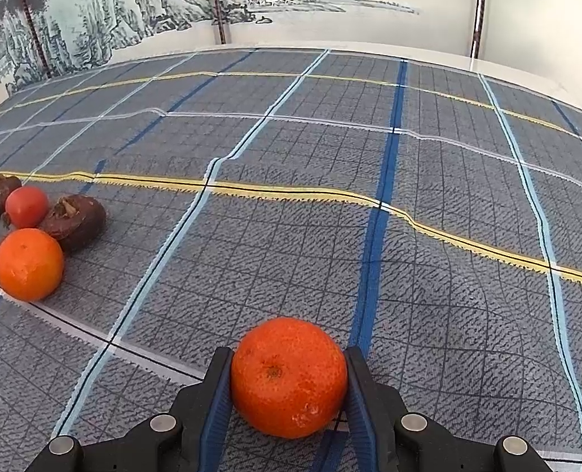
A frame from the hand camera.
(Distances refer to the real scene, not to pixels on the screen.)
Pixel column 212, row 38 and pixel column 462, row 253 are 679 mm apart.
The camera sees pixel column 462, row 253 at a depth of 162 mm.
Pixel column 124, row 257 lies at a distance from pixel column 375, row 133 of about 193 mm.
